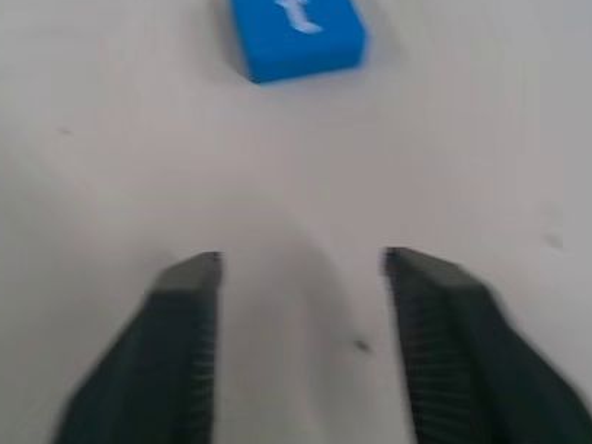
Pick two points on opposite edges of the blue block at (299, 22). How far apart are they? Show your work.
Real size ≈ 3.0 cm
Opposite edges: (239, 33), (356, 12)
Size in the image = √((356 - 239)² + (33 - 12)²) = 119 px
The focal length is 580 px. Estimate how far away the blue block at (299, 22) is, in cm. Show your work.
Distance = focal length · real size / size in the image = 580 · 3.0 / 119 = 14.6 cm
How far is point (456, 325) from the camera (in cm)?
7.2
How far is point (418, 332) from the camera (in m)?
0.09
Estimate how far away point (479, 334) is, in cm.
7.0
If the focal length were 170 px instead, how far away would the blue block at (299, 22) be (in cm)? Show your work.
Distance = focal length · real size / size in the image = 170 · 3.0 / 119 = 4.3 cm
